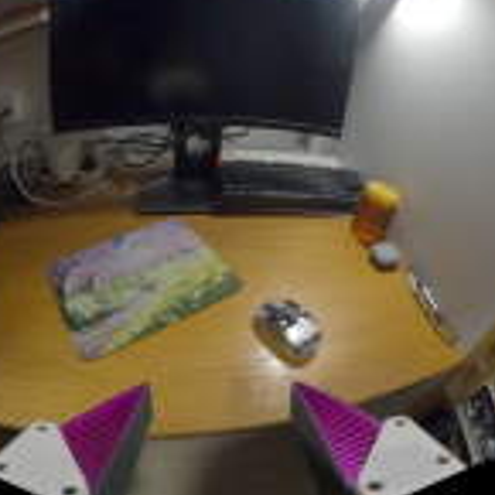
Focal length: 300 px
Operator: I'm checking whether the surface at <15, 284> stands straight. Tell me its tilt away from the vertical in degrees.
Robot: 90 degrees
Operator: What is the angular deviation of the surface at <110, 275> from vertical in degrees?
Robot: 89 degrees
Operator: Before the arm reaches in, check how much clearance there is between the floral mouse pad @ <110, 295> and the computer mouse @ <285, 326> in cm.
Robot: 5.7 centimetres
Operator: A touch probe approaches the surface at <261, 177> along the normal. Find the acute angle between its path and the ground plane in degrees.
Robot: 75 degrees
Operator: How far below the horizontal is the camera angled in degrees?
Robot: 39 degrees
